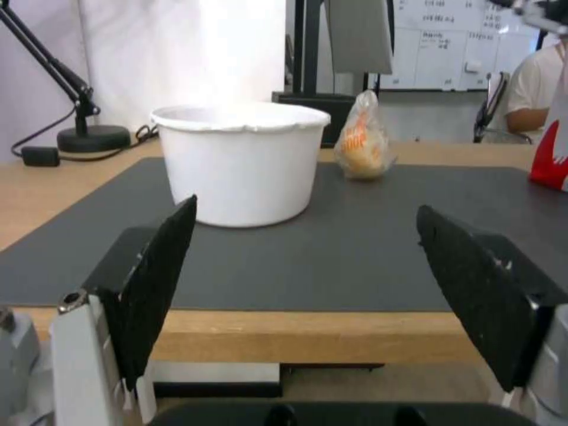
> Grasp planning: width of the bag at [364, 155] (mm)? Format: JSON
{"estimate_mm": 84}
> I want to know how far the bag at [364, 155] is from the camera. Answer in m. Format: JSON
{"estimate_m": 0.468}
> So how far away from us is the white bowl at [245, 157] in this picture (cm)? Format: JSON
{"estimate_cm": 30.5}
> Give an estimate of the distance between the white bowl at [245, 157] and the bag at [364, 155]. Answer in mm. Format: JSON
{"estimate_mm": 238}
